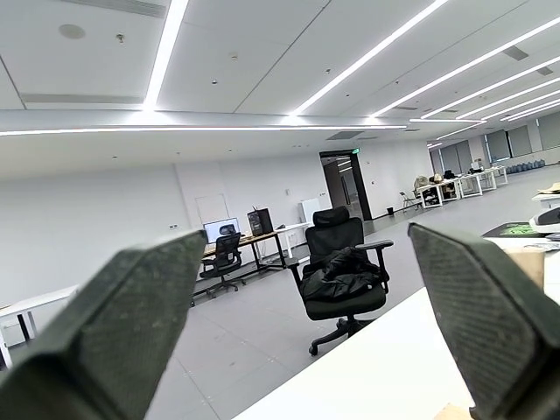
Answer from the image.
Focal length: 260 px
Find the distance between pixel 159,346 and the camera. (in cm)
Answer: 6.7
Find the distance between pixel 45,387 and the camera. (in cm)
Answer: 4.3
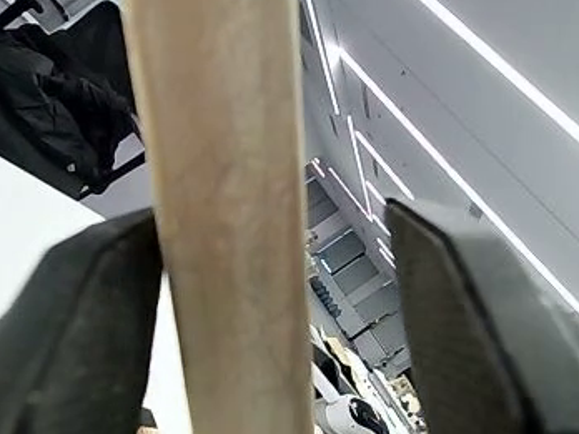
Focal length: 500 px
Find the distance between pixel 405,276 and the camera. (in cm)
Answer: 8.6
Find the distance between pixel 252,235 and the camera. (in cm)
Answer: 8.5
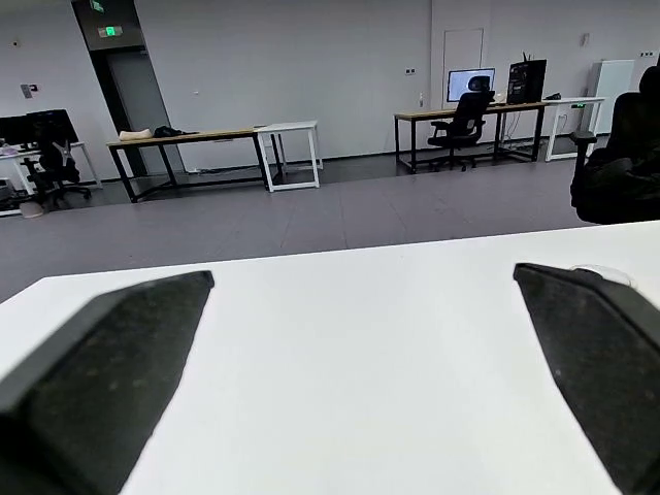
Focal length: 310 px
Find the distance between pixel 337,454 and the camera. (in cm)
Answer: 21.8
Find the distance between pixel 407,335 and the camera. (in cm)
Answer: 32.2
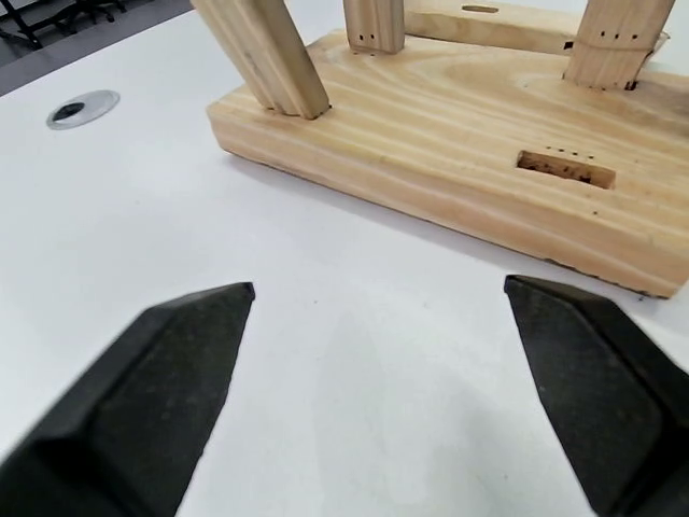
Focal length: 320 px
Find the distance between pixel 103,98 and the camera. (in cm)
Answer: 29.8
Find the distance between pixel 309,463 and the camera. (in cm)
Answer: 11.8
